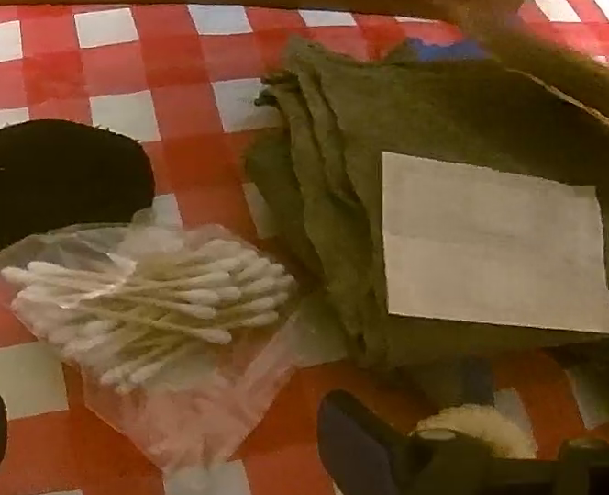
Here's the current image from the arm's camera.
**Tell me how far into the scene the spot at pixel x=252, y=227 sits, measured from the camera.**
Approx. 10.5 inches

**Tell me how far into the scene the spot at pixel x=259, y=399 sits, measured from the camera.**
Approx. 8.8 inches

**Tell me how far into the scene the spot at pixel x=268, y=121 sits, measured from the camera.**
Approx. 11.6 inches

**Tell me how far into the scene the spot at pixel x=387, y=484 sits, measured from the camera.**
Approx. 4.3 inches

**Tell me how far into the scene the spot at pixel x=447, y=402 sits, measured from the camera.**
Approx. 9.1 inches

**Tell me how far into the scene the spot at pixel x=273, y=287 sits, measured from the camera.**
Approx. 9.3 inches

